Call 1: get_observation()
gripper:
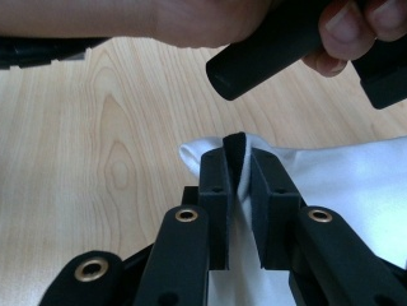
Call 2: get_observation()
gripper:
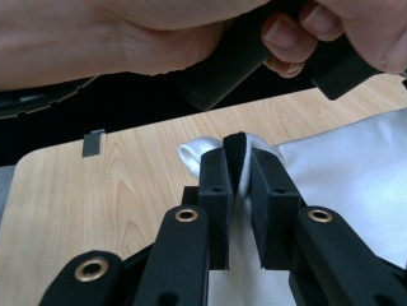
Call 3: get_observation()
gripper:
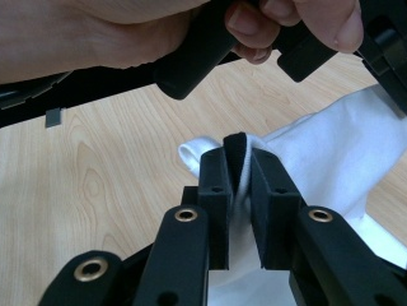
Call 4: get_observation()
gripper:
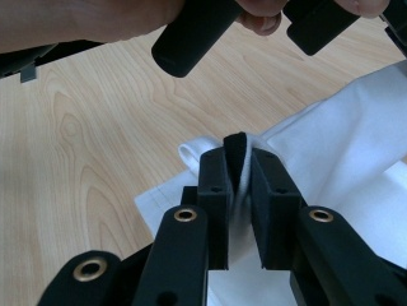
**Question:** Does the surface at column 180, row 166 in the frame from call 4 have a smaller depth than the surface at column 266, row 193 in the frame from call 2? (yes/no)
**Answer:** No

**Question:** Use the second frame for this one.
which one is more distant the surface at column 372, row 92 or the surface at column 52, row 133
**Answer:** surface at column 52, row 133

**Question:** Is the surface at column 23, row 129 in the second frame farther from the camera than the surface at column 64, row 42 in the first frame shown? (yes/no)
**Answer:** Yes

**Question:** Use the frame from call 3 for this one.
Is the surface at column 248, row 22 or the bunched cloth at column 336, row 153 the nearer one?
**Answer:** surface at column 248, row 22

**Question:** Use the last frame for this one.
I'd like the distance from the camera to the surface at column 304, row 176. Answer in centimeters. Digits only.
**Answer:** 12.2

